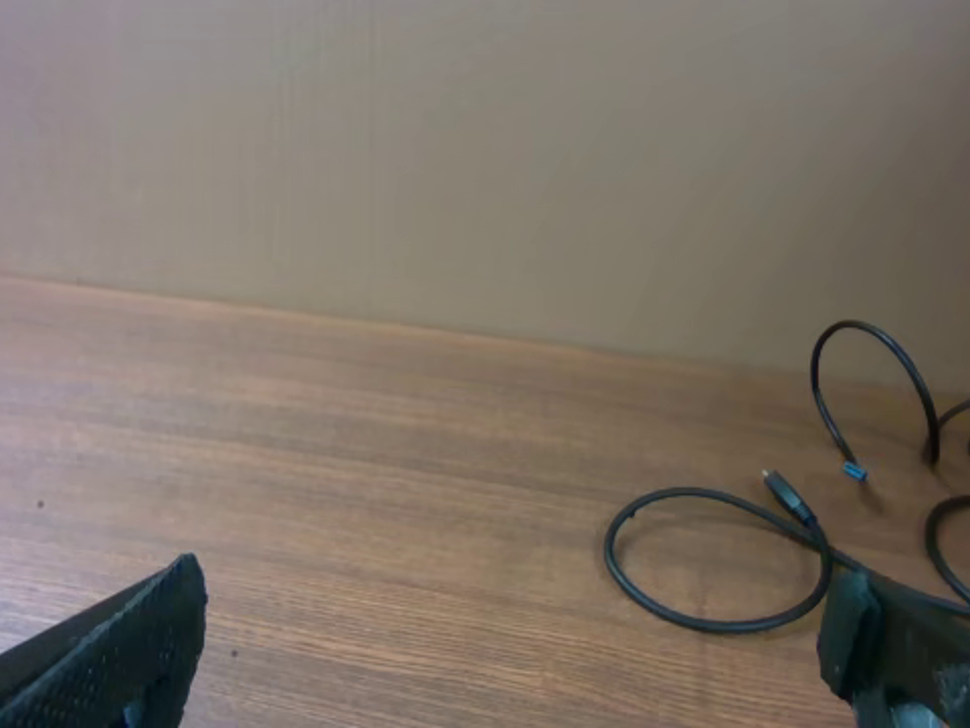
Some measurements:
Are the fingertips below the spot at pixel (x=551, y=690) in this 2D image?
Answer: no
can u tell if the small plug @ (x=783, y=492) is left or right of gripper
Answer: right
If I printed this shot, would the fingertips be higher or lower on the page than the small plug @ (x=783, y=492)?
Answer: lower
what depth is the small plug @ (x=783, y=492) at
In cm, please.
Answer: 42.2 cm
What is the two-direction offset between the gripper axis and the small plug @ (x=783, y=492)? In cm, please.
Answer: 16.6 cm right and 18.0 cm down
